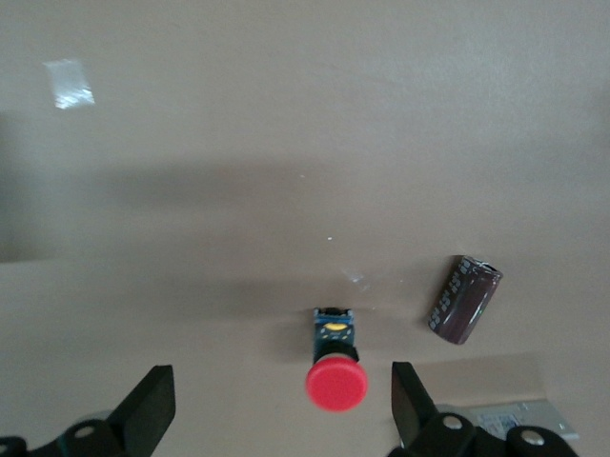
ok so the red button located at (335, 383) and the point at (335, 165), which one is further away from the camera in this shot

I'd go with the point at (335, 165).

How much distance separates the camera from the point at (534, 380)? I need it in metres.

The camera is 0.309 m from the point at (534, 380).

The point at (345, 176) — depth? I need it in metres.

Its depth is about 0.266 m.

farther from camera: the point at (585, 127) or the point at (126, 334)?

The point at (126, 334) is further.

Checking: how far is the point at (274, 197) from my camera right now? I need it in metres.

It's roughly 0.271 m from the lens.

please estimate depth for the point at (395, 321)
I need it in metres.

0.297 m from the camera.

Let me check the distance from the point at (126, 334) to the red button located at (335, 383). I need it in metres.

It's about 0.183 m.

